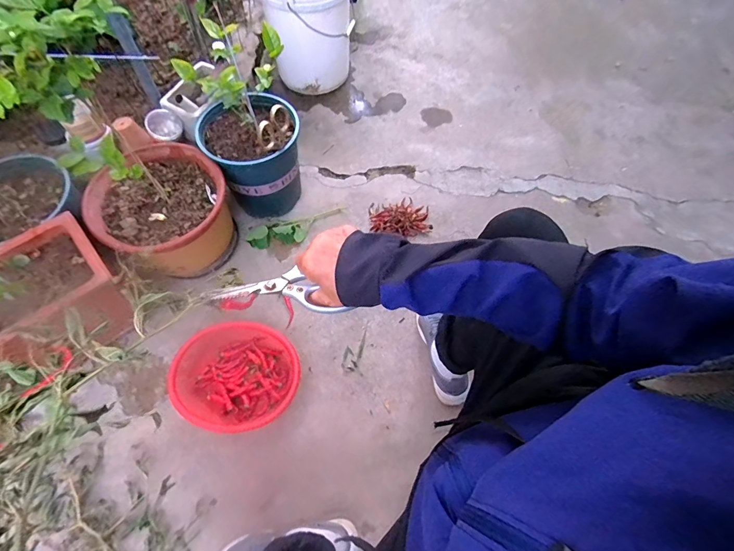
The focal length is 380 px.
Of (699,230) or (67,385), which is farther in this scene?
(699,230)

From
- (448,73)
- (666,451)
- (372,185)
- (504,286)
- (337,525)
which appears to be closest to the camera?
(666,451)

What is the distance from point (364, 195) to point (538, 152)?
0.677 m

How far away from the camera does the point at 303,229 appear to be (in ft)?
3.663

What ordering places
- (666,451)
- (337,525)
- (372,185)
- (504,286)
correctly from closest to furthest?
(666,451), (504,286), (337,525), (372,185)

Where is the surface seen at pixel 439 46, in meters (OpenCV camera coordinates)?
(0.325, -1.025, 1.684)

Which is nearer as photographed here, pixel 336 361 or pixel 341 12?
pixel 336 361

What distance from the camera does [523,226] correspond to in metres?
0.559

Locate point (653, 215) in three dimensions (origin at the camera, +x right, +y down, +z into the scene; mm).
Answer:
(981, -204, 1288)

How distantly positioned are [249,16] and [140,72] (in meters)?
0.588

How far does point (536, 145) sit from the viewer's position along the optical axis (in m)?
1.382

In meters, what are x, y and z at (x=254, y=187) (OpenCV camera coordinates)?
(-0.299, -0.235, 1.002)

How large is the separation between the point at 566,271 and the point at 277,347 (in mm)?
726

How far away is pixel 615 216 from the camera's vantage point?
124.3 cm

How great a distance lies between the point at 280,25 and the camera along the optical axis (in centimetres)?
123.5

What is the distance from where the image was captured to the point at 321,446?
0.873 metres

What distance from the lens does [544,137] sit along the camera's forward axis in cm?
141.5

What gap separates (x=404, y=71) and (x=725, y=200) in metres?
1.282

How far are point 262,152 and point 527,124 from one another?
1035 mm

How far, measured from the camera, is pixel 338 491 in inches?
32.98

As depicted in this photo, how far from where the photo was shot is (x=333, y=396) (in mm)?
904

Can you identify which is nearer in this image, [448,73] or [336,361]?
[336,361]

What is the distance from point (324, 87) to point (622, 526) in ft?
5.032
